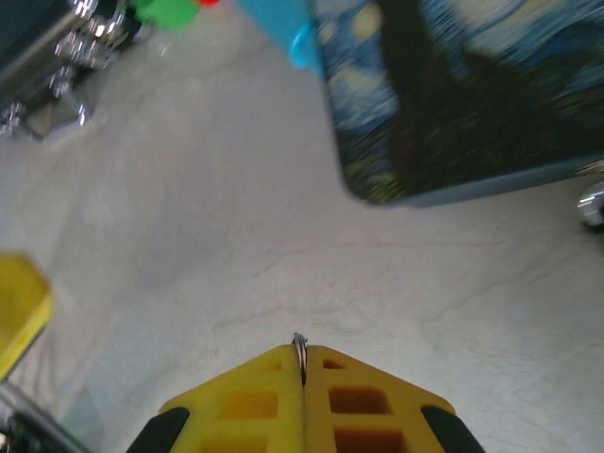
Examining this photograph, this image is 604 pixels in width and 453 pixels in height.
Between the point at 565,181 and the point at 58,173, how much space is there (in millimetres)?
435

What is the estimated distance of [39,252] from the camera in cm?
40.8

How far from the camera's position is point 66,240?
0.380 metres

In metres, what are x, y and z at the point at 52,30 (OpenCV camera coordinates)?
(-0.185, -0.149, 0.278)

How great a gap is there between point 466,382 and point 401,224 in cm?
8.7

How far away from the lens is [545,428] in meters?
0.168

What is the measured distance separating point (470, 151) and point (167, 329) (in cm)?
26.5

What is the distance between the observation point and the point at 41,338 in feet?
1.331

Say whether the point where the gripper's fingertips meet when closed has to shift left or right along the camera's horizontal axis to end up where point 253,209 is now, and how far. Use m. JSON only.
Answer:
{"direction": "left", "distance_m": 0.032}

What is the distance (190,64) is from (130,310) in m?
0.213

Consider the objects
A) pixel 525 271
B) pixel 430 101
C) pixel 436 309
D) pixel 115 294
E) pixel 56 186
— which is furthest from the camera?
pixel 56 186

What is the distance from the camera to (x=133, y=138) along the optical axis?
1.060 ft

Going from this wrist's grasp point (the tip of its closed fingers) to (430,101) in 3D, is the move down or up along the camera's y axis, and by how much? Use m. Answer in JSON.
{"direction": "up", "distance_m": 0.077}

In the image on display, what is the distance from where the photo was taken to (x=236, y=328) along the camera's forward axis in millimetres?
262

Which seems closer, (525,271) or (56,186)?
(525,271)

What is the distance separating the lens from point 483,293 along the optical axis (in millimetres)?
182

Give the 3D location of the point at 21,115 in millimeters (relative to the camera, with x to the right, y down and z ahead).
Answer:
(-289, -117, 385)

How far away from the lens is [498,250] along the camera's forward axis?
17.8cm

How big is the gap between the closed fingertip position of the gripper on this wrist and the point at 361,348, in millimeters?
131

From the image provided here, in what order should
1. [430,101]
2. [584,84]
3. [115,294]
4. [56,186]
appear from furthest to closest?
[56,186]
[115,294]
[430,101]
[584,84]

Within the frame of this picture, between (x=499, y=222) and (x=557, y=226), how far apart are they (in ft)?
0.076

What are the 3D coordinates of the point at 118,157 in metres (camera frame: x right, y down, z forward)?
(-0.162, -0.064, 0.334)

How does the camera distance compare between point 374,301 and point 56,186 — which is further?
point 56,186

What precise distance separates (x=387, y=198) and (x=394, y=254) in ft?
0.266

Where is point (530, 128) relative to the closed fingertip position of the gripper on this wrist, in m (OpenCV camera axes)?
(0.067, -0.064, 0.015)

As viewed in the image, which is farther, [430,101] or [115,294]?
[115,294]

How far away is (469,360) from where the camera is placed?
0.185 metres
